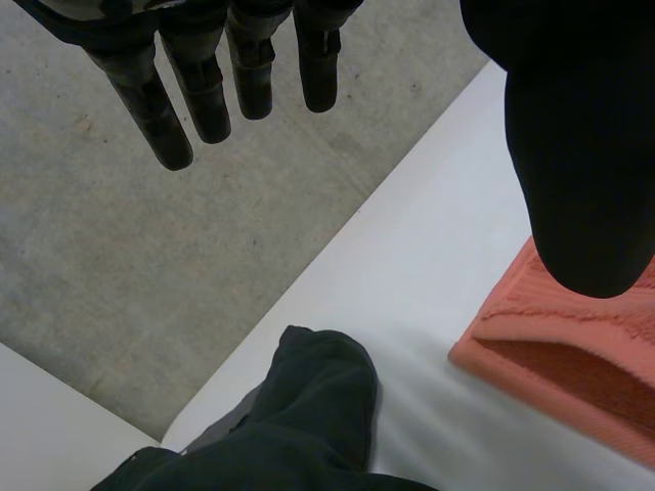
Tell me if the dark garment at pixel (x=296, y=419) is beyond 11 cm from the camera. Yep
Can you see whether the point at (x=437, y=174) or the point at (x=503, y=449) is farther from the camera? point at (x=437, y=174)
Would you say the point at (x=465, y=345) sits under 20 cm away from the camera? Nope
